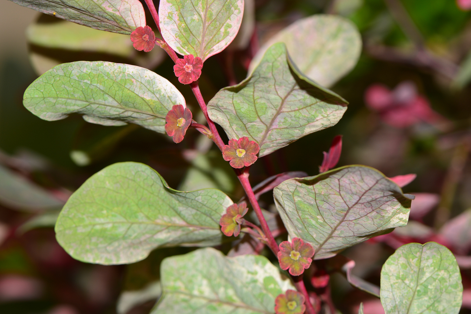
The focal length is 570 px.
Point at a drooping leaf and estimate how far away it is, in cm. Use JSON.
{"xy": [136, 216], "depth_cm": 10.9}
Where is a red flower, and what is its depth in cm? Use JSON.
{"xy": [178, 122], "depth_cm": 10.0}
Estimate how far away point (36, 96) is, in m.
0.102
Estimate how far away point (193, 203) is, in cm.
10.8
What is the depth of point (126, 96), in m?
0.103
